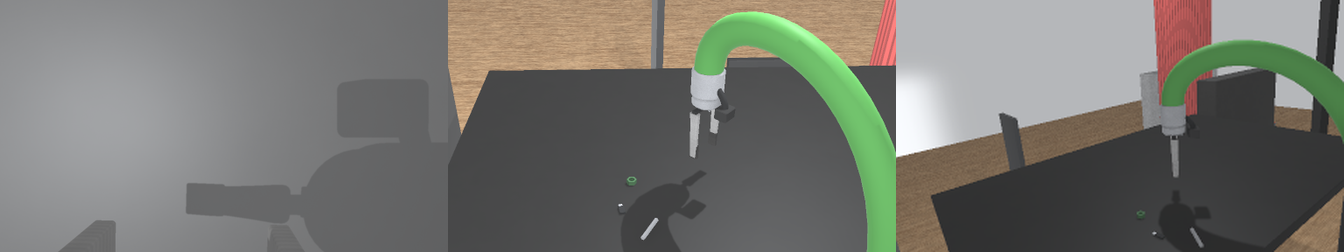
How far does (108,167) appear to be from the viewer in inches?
6.74

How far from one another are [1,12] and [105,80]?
0.078 m

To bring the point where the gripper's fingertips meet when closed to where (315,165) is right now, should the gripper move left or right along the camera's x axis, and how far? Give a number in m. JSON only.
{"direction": "right", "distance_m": 0.072}

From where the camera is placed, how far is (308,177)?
172 millimetres

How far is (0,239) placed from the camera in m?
0.173

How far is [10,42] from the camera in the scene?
16.8 centimetres

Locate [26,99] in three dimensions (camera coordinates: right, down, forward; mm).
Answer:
(-125, -17, 170)

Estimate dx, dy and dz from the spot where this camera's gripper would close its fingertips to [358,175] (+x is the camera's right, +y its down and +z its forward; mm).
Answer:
(100, -17, 64)

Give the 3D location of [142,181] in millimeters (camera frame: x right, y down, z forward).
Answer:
(-52, 36, 172)

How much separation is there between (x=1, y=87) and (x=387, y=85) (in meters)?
0.245

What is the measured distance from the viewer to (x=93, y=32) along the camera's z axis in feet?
0.552

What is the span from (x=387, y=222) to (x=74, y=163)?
20.5cm

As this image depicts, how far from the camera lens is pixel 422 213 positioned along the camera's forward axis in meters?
0.173

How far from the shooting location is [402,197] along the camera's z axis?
0.565 feet

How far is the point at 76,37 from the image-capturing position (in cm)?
16.8

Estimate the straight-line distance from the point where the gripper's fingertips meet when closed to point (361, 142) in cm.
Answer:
12.5

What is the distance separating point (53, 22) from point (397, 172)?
23.8 centimetres

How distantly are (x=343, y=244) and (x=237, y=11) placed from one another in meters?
0.165

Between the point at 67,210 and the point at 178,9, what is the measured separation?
0.147 metres

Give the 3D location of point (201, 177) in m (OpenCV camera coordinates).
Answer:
(-0.014, 0.034, 0.172)

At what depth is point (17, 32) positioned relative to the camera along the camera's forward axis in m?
0.168
